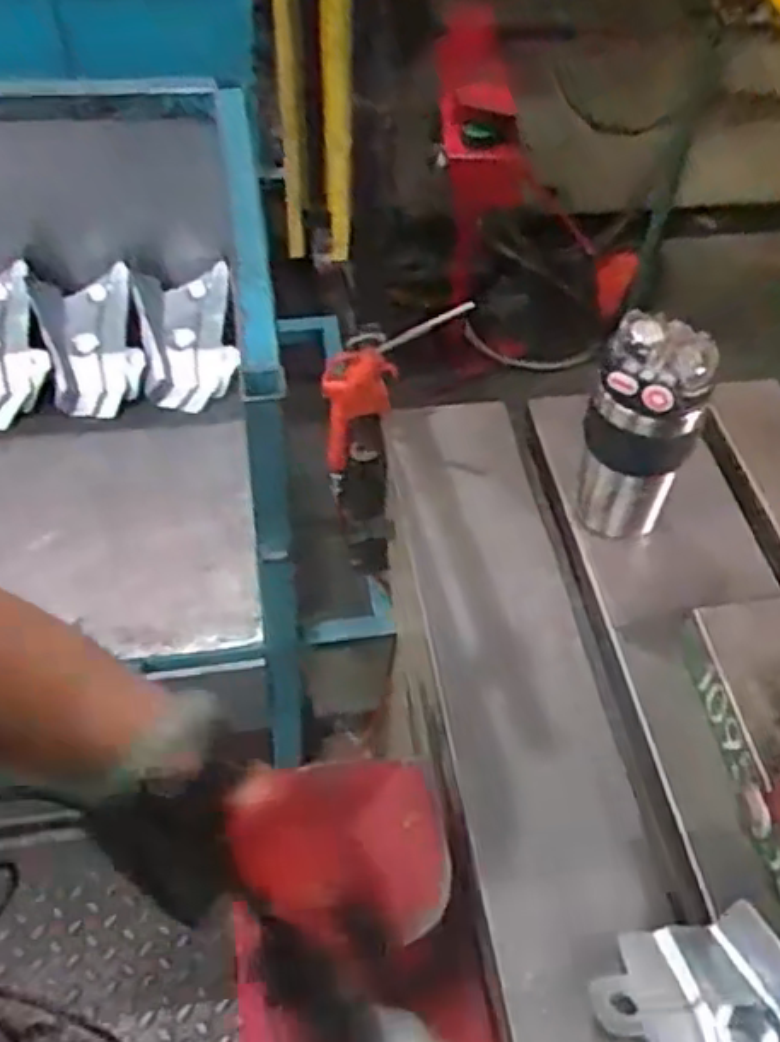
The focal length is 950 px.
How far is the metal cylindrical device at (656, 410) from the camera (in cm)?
72.2
